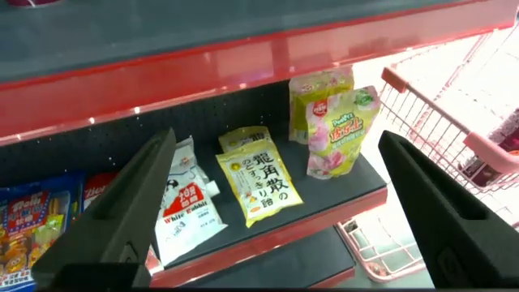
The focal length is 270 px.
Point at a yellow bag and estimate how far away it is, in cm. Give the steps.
Pixel: (263, 178)
Edges: (233, 191), (284, 167)
Apparent size = sqrt((284 - 233)**2 + (191 - 167)**2) = 56 px
True size ~ 12.9 cm
Depth = focal length * true size / apparent size = 270 * 12.9 / 56 = 62.2 cm
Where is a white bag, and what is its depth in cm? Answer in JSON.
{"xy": [186, 207], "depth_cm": 52.5}
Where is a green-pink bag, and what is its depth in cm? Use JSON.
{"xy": [340, 134], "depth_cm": 54.4}
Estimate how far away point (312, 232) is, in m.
0.57
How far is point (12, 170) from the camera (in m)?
0.54
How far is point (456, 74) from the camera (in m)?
0.72
